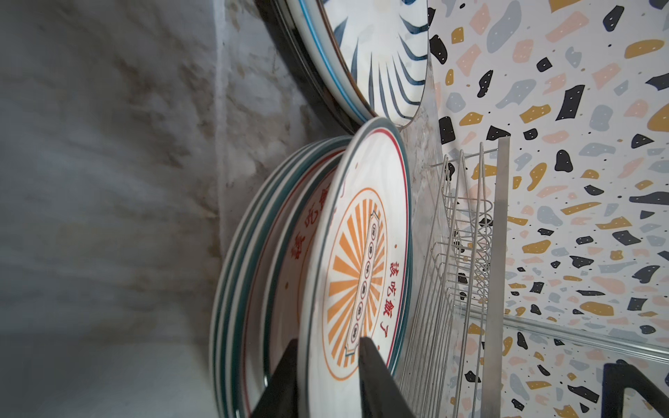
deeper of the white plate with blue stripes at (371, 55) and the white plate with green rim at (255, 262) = The white plate with blue stripes
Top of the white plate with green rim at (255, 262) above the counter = 37 mm
